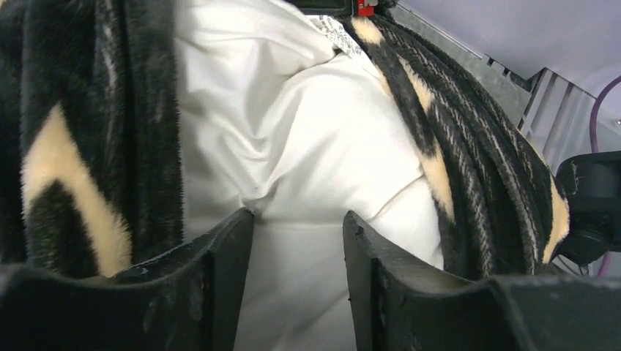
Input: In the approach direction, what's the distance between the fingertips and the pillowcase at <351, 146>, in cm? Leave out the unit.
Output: 2.4
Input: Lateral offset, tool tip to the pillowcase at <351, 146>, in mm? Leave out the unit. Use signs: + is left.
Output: -26
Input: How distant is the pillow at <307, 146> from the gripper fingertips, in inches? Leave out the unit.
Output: 1.3
